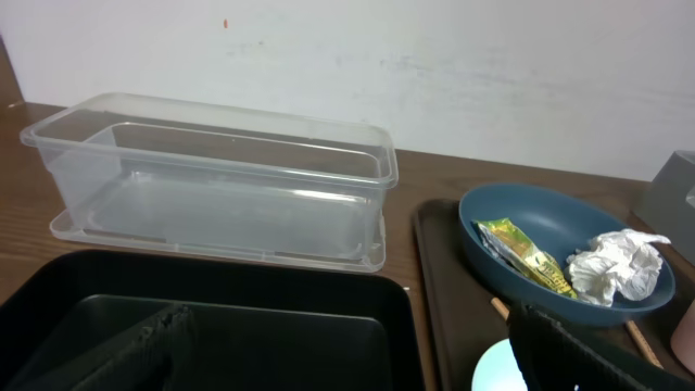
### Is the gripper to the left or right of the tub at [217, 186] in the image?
right

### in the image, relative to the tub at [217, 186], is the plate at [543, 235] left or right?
right

